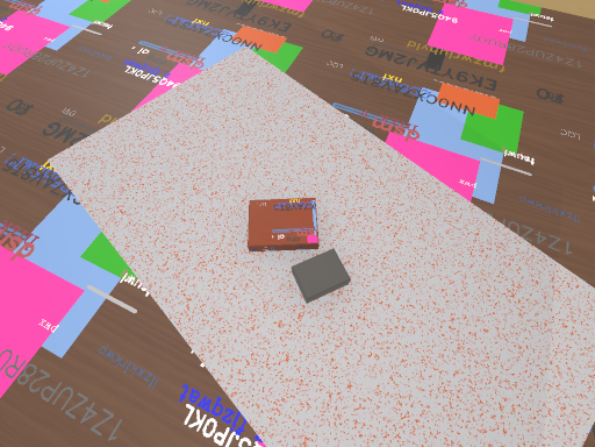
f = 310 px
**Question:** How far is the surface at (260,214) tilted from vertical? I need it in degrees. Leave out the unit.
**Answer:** 90

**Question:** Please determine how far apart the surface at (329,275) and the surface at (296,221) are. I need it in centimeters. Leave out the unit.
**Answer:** 5.5

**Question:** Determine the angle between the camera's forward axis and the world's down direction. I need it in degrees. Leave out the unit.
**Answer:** 27

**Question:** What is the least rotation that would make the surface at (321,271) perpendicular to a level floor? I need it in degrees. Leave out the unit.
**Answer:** 90

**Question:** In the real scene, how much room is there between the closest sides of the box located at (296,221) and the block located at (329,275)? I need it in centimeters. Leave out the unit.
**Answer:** 0.9

